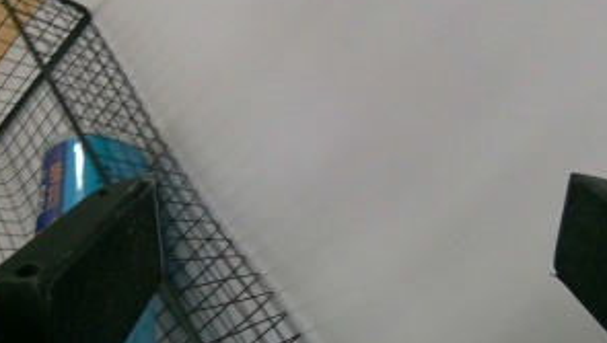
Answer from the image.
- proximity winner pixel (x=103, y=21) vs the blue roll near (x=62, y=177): blue roll near (x=62, y=177)
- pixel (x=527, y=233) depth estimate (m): 0.20
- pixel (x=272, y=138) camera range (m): 0.26
